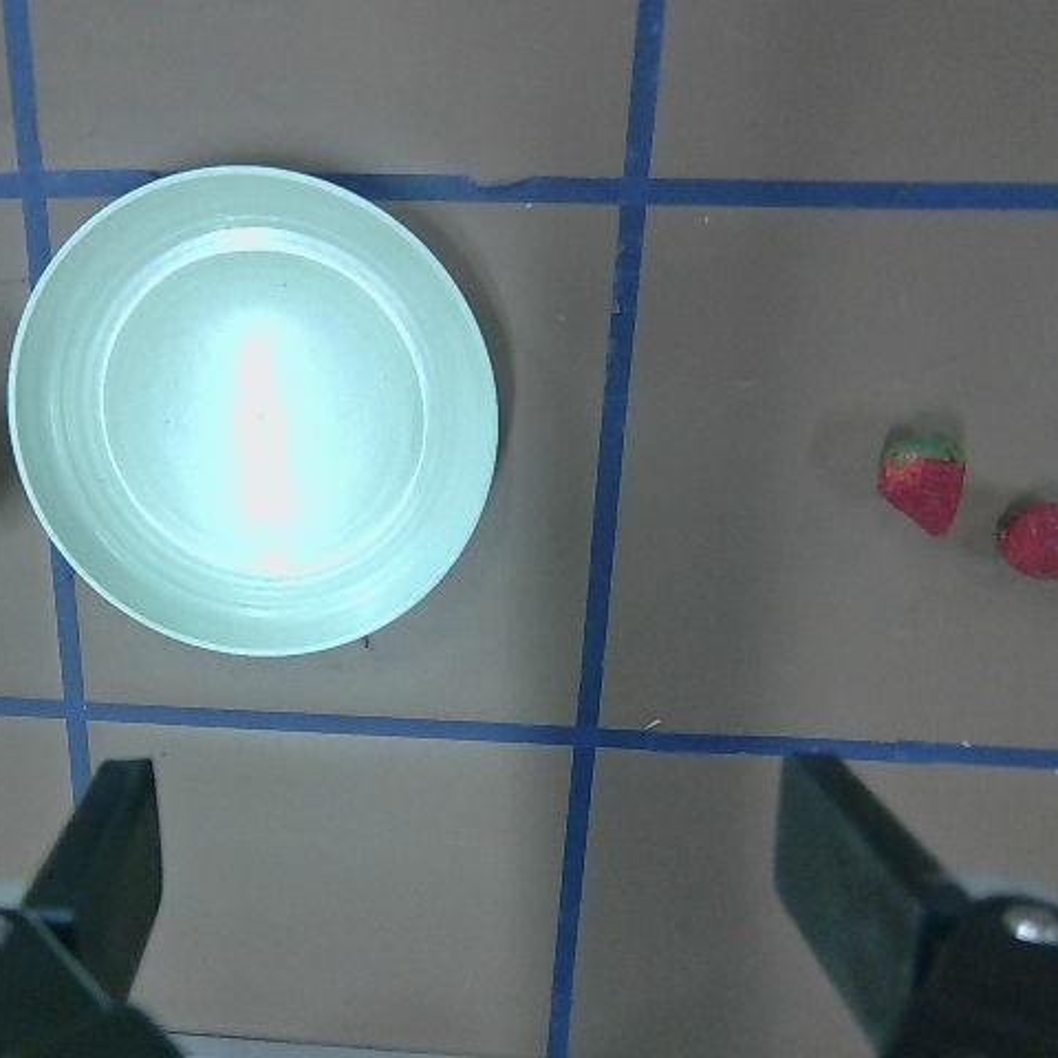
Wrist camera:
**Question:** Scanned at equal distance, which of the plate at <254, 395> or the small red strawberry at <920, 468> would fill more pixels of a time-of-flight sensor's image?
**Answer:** the plate

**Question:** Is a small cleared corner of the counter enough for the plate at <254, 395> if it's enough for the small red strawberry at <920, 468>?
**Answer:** no

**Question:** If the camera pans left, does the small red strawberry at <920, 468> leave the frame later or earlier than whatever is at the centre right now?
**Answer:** earlier

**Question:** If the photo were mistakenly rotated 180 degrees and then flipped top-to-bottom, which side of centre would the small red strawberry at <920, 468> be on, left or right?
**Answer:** left

